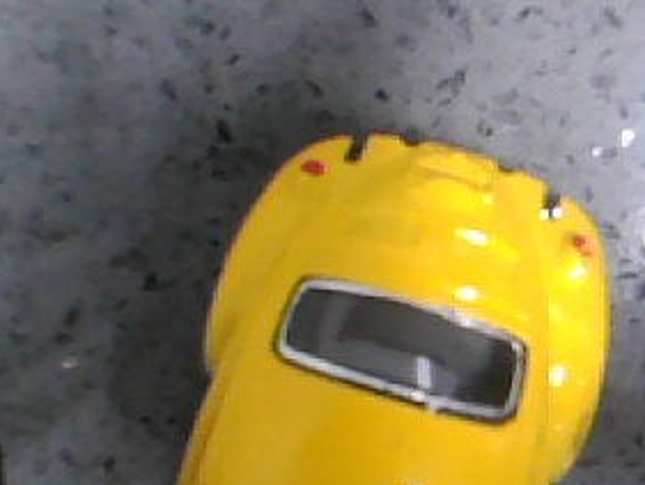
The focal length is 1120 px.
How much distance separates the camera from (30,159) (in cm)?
15.5

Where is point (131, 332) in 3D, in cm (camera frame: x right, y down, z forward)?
(-2.6, 1.2, 15.5)

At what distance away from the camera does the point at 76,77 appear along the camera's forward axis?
153 millimetres

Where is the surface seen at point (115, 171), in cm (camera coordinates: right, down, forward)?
(-2.8, -1.0, 15.3)

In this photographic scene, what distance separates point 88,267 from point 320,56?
1.69 inches

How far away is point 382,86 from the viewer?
5.81 inches

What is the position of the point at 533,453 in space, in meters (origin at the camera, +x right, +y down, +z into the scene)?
(0.022, 0.022, 0.117)

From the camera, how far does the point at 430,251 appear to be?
0.12 metres

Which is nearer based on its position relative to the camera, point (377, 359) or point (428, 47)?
point (377, 359)

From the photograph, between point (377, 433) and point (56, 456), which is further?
point (56, 456)

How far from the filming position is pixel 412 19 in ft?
0.48

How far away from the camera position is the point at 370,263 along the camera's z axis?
11.8cm

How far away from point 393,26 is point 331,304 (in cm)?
4.7

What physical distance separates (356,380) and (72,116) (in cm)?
6.3

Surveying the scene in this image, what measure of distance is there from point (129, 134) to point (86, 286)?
2.2 cm

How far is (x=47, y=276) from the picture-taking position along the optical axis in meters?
0.16

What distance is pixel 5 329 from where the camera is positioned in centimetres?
15.7

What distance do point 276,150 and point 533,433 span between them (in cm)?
5.4

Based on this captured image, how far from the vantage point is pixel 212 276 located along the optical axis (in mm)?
153
